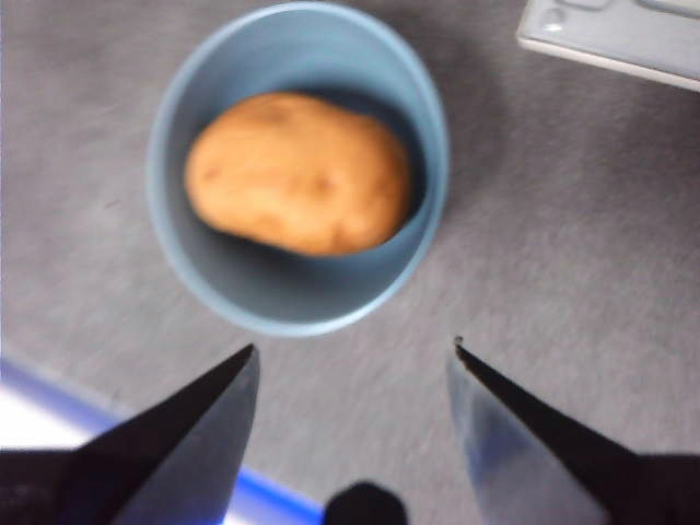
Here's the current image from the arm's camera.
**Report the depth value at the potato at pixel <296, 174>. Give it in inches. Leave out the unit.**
6.9

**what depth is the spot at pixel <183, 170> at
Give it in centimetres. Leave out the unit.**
20.2

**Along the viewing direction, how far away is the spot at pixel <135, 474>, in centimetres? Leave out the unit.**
6.9

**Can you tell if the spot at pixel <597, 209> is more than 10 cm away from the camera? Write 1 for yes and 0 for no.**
1

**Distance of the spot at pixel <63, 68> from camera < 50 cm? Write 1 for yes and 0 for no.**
1

